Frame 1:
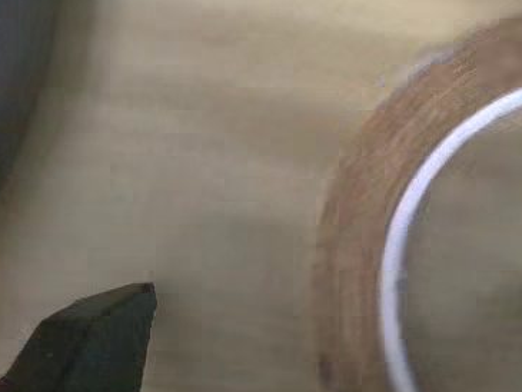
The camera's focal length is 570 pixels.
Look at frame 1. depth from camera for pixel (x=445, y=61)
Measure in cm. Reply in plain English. Looking through the camera, pixel (x=445, y=61) is about 10.5 cm away.
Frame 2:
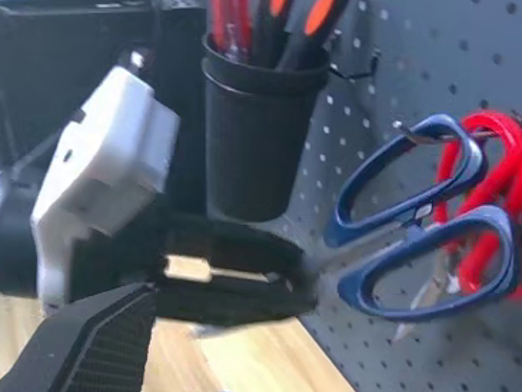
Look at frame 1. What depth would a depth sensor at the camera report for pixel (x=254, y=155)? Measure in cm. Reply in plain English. The scene depth at pixel (x=254, y=155) is 10.7 cm.
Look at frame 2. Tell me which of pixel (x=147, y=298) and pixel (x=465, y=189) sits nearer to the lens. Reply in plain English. The nearer to the camera, of pixel (x=147, y=298) and pixel (x=465, y=189), is pixel (x=147, y=298).
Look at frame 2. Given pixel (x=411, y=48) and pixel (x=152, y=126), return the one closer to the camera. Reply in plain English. Checking pixel (x=411, y=48) against pixel (x=152, y=126), the one with less depth is pixel (x=152, y=126).
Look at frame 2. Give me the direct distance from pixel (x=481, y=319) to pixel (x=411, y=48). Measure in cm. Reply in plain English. The real-world distance between pixel (x=481, y=319) and pixel (x=411, y=48) is approximately 15.9 cm.
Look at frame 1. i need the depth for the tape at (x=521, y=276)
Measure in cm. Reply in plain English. In camera coordinates, the tape at (x=521, y=276) has a depth of 10.0 cm.
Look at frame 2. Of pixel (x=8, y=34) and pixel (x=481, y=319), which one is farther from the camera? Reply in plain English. Checking pixel (x=481, y=319) against pixel (x=8, y=34), the farther from the camera turns out to be pixel (x=8, y=34).
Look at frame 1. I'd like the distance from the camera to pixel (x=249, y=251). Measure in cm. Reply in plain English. Judging by eye, pixel (x=249, y=251) is 10.5 cm from the camera.
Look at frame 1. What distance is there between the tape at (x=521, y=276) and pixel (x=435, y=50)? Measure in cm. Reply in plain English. The estimated distance from pixel (x=435, y=50) to the tape at (x=521, y=276) is 4.4 cm.
